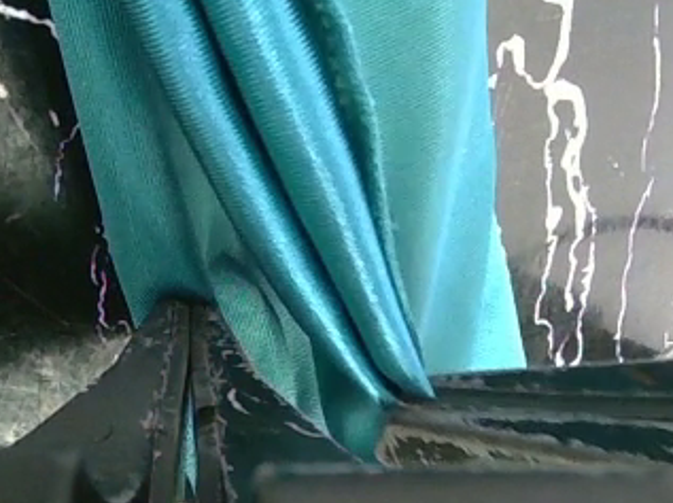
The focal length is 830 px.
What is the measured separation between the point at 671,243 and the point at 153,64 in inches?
10.21

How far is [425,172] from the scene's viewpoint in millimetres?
158

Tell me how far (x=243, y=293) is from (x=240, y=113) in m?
0.042

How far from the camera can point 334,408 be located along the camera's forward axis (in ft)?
0.424

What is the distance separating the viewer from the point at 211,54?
0.100 metres

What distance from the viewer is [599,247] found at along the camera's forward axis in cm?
27.6

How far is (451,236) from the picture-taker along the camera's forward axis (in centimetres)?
16.6

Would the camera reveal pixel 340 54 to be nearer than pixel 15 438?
Yes

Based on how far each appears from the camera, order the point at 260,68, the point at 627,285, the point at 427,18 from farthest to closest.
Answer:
the point at 627,285
the point at 427,18
the point at 260,68

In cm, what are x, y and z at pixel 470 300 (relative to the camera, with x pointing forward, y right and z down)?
(17.5, 2.6, 1.0)

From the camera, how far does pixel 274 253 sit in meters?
0.110

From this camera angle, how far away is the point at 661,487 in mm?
35

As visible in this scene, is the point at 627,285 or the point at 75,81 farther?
the point at 627,285

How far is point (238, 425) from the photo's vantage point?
0.087 meters

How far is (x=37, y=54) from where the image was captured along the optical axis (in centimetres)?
11.7

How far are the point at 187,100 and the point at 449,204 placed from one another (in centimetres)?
7.4

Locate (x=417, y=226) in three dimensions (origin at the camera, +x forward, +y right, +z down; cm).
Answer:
(15.7, 1.4, -0.5)

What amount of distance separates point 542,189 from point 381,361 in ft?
0.440

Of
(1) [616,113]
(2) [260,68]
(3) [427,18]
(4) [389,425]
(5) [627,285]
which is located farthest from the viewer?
(5) [627,285]

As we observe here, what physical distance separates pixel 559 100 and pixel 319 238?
0.458 feet

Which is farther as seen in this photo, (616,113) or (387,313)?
(616,113)

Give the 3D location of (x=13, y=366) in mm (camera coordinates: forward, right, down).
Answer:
(132, -53, 19)

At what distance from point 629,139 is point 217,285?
0.175m
